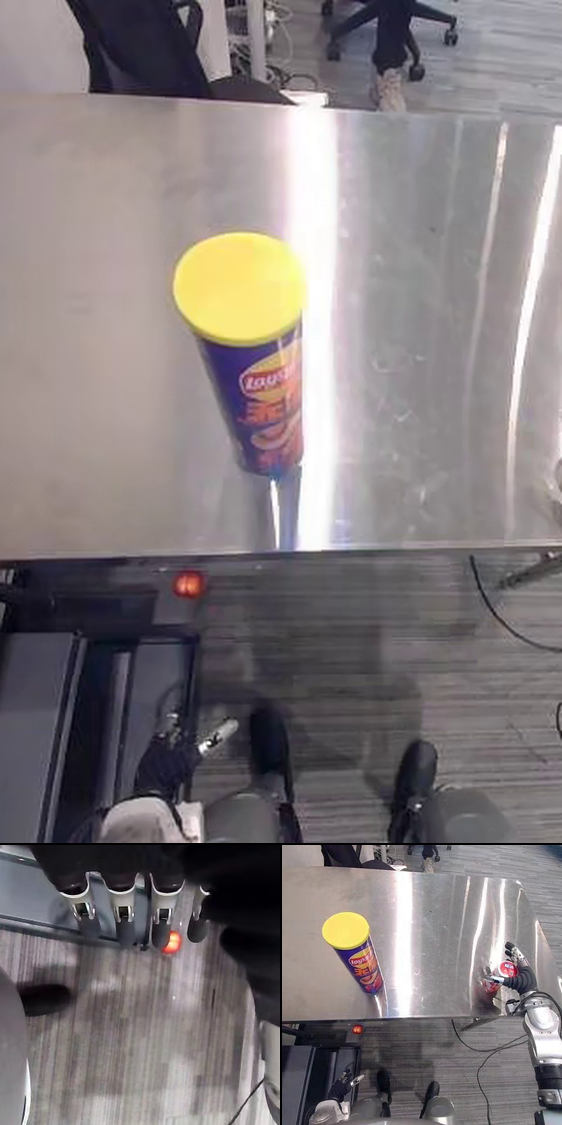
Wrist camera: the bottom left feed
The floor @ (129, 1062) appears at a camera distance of 64cm.
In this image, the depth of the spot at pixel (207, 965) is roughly 69cm.
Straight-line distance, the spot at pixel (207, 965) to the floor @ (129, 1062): 36cm.
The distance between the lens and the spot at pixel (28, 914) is 48cm.
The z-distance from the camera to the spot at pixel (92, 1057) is 61cm.
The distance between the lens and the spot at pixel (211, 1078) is 71cm.
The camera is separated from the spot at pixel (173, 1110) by 68cm.
